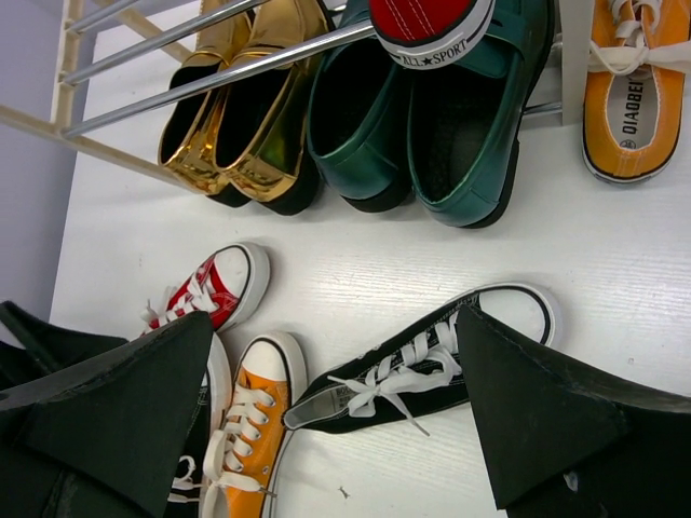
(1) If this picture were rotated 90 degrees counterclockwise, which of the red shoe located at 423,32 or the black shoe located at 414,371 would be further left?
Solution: The red shoe.
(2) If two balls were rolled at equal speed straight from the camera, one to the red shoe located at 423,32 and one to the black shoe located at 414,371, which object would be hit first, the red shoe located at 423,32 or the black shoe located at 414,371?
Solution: The red shoe.
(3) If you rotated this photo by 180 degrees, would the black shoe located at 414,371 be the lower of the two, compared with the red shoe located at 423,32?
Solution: No.
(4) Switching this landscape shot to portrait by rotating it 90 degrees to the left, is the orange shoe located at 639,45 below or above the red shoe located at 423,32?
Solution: Above.
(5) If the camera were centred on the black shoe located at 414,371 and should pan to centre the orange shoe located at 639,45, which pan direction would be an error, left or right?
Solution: Left.
